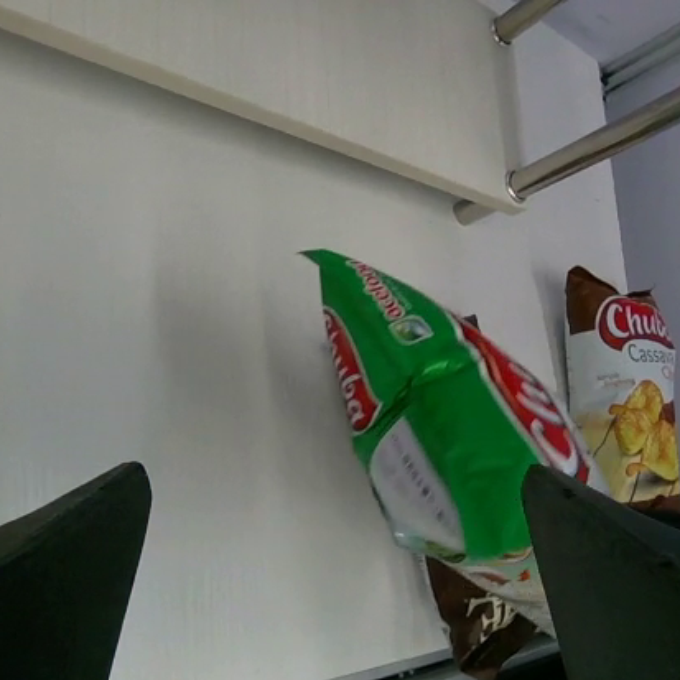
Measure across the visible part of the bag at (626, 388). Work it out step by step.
Actual size ≈ 10.6 cm
Opposite edges: (570, 391), (672, 386)
Apparent size = √((672 − 570)² + (391 − 386)²) = 102 px
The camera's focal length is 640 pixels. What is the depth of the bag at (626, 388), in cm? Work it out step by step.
Distance = focal length × actual size / apparent size = 640 × 10.6 / 102 = 66.5 cm
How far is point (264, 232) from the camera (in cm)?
47.9
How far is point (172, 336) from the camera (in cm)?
41.9
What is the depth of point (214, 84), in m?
0.39
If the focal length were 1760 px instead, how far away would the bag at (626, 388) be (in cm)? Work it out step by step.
Distance = focal length × actual size / apparent size = 1760 × 10.6 / 102 = 182.9 cm
